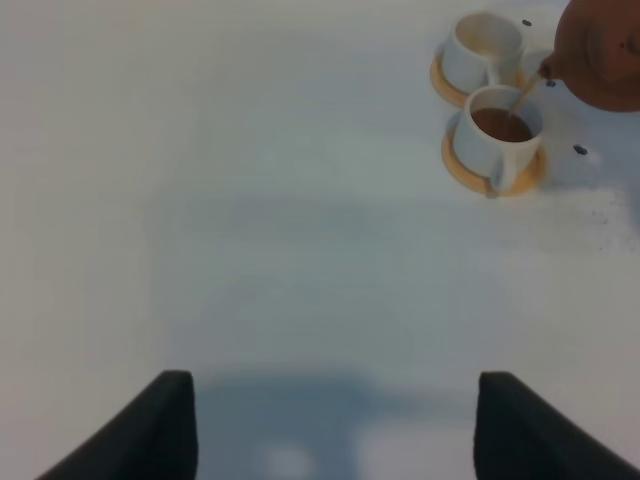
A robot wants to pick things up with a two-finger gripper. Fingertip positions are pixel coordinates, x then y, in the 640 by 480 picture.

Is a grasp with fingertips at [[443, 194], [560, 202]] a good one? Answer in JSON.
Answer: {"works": false, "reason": "slips"}

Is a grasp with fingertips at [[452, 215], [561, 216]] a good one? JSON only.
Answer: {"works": false, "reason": "misses"}

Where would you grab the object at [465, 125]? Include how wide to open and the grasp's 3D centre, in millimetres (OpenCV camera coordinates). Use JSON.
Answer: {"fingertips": [[439, 146], [550, 153]], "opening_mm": 75, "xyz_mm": [120, -59, 416]}

